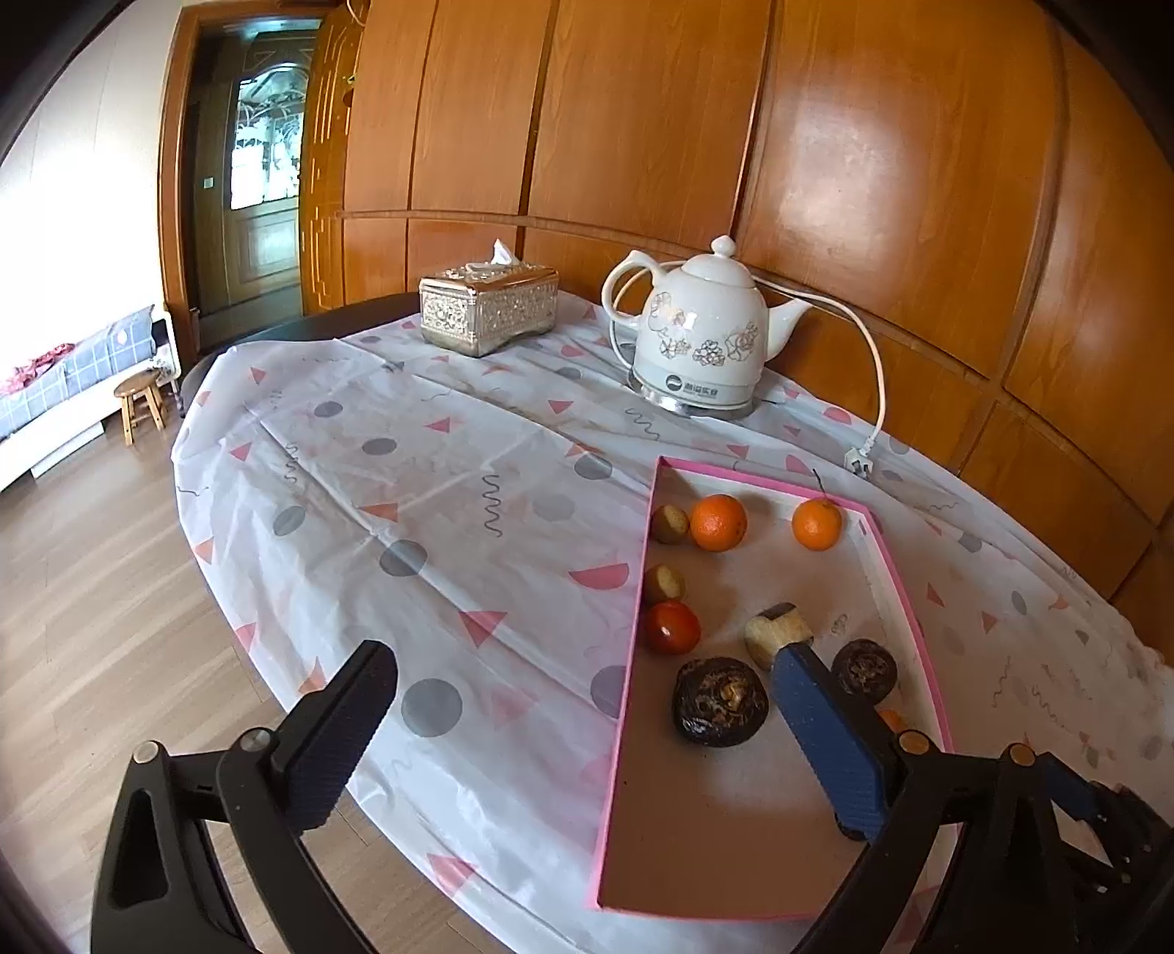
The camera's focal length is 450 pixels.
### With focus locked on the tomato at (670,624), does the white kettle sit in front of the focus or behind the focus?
behind the focus

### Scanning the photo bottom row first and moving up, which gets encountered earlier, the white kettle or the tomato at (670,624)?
the tomato

